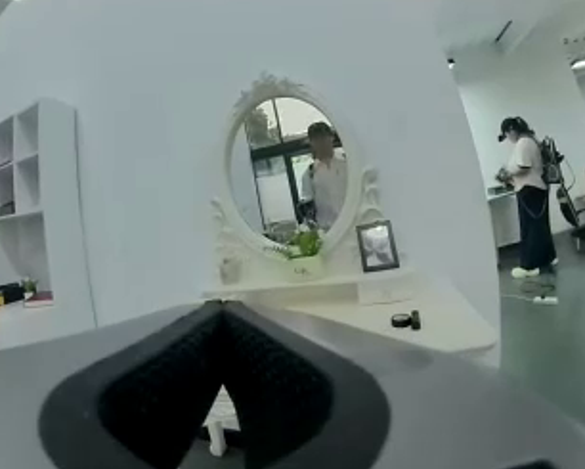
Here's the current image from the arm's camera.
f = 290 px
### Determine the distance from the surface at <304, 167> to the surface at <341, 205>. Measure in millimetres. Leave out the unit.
202

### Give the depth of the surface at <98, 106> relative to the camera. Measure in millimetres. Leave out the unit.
1298

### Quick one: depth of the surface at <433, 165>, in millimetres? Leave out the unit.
1009

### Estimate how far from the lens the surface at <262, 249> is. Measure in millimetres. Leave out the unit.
1130

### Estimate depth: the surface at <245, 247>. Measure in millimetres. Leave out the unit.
1157

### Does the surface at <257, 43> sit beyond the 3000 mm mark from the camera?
nope

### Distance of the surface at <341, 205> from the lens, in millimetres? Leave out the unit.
1098

